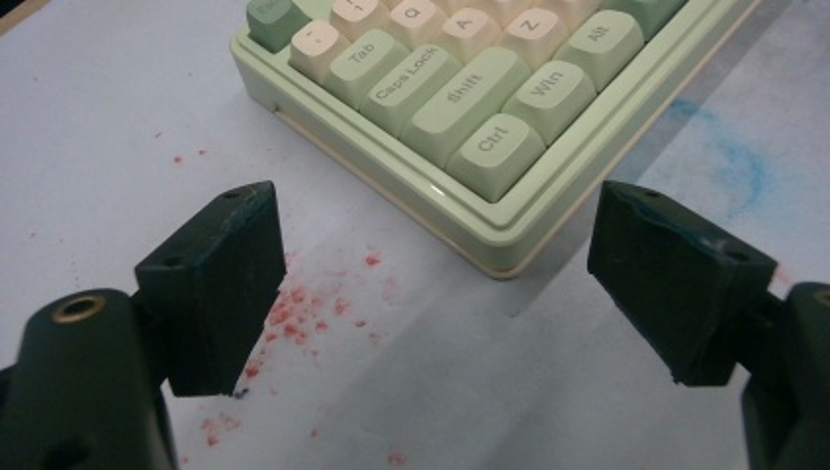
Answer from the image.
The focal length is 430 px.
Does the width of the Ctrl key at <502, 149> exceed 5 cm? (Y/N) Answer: N
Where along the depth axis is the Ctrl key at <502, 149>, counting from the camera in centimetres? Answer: Depth: 11.1 cm.
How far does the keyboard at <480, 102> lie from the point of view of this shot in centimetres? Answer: About 12.0 cm from the camera.
